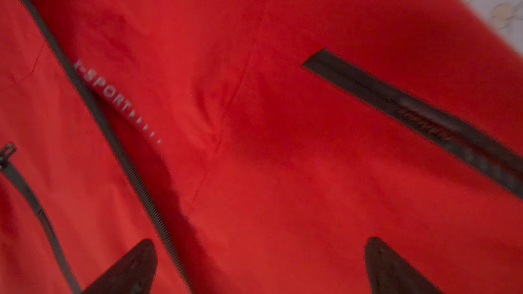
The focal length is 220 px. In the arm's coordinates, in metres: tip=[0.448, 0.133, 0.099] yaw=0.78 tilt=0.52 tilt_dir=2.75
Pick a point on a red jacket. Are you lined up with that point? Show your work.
Red jacket: at (291, 157)
Where the gripper would land: (276, 215)
Gap right in the picture ≈ 0.010 m
Gap up in the picture ≈ 0.035 m
Picture right, in the arm's axes = (cos(yaw), sin(yaw)) = (cos(0.78), sin(0.78)) = (0.711, 0.703)
Picture up, in the arm's axes = (-sin(yaw), cos(yaw)) = (-0.703, 0.711)
Move = gap right · picture right + gap up · picture up = 0.010 · (0.711, 0.703) + 0.035 · (-0.703, 0.711) = (-0.017, 0.032) m
Target = tip + move = (0.448, 0.133) + (-0.017, 0.032) = (0.431, 0.165) m
Distance to move = √((-0.017)² + 0.032²) = 0.036 m
Lined up (within 0.02 m)? 0.036 ≥ 0.02, so no
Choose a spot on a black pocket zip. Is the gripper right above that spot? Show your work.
Black pocket zip: at (441, 127)
Where the gripper would land: (276, 215)
Gap right in the picture ≈ 0.095 m
Gap up in the picture ≈ 0.054 m
Picture right, in the arm's axes = (cos(yaw), sin(yaw)) = (cos(0.78), sin(0.78)) = (0.711, 0.703)
Picture up, in the arm's axes = (-sin(yaw), cos(yaw)) = (-0.703, 0.711)
Move = gap right · picture right + gap up · picture up = 0.095 · (0.711, 0.703) + 0.054 · (-0.703, 0.711) = (0.030, 0.105) m
Target = tip + move = (0.448, 0.133) + (0.030, 0.105) = (0.478, 0.238) m
Distance to move = √(0.030² + 0.105²) = 0.109 m
Lined up (within 0.02 m)? 0.109 ≥ 0.02, so no
